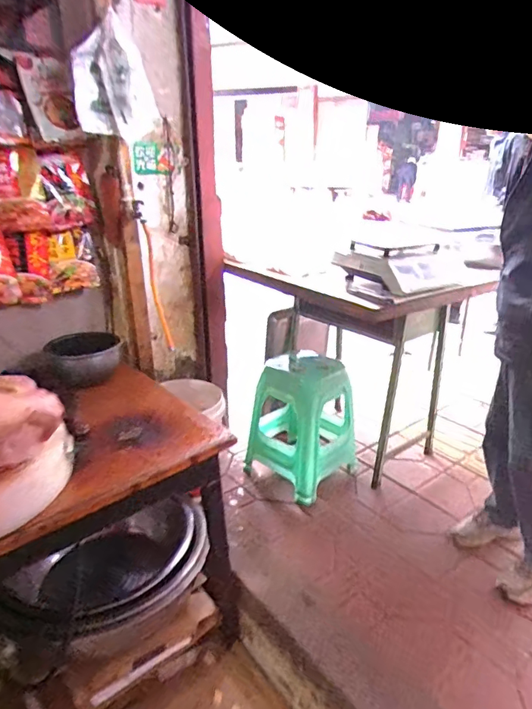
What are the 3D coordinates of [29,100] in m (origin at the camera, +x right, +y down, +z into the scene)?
(-0.653, -0.700, 1.309)

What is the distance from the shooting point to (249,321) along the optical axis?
191.2 centimetres

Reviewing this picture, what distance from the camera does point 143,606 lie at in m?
1.240

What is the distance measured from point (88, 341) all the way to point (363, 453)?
1.157 m

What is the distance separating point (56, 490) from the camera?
100.9cm

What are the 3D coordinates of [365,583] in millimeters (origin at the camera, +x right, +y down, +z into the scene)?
(293, 673, 1394)

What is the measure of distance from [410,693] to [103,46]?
1.789 m

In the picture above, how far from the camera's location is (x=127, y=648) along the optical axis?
1217 millimetres

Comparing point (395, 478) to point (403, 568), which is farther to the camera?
point (395, 478)

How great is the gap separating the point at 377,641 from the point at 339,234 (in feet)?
4.669

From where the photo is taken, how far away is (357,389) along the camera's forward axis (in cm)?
221.4

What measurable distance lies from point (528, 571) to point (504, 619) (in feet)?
0.513

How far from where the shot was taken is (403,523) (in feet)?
5.324

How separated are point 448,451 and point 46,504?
161.4 centimetres

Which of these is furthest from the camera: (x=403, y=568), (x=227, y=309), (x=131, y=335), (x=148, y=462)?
(x=227, y=309)

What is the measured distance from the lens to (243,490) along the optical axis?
174.3cm

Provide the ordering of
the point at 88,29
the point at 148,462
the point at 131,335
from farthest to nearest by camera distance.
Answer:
the point at 131,335
the point at 88,29
the point at 148,462

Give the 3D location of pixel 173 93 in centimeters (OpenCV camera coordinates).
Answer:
(-30.5, -86.0, 156.2)

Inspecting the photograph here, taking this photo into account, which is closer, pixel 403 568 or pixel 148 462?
pixel 148 462

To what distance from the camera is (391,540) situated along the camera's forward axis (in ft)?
5.091

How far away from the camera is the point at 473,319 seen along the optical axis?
273.2 centimetres

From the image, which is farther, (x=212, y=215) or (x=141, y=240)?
(x=212, y=215)

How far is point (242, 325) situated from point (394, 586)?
1063 mm
